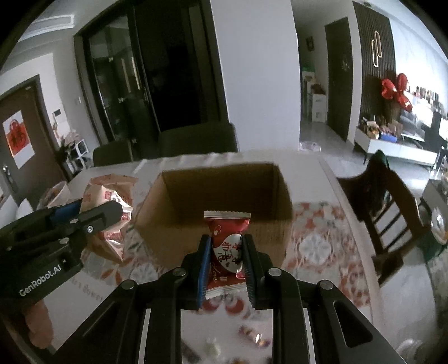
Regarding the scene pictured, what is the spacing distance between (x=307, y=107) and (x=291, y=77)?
2.48 meters

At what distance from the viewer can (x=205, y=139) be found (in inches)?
27.84

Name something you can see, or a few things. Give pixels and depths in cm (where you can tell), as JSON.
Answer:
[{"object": "cup", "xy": [56, 193]}, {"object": "wooden chair", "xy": [392, 210]}, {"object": "small red candy packet", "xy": [227, 249], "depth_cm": 11.3}]

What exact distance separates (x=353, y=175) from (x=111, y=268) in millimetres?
2154

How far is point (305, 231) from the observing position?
1.154ft

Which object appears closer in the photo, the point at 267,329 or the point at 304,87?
the point at 267,329

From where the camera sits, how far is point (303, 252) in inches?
12.33

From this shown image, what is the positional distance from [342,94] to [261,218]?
2.92 m

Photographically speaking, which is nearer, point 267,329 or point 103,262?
point 267,329

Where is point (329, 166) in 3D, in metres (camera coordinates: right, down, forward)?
(0.356, -0.090, 0.521)

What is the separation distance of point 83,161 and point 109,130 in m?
0.53

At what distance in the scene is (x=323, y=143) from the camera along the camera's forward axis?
88.19 inches

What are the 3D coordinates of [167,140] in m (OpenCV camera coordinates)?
(-0.267, -0.241, 0.727)

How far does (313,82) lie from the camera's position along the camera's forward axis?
2712 millimetres

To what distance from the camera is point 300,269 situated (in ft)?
0.94

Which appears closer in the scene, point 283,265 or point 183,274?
point 183,274

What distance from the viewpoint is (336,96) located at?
7.303 feet

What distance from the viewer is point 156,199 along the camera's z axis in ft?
1.01
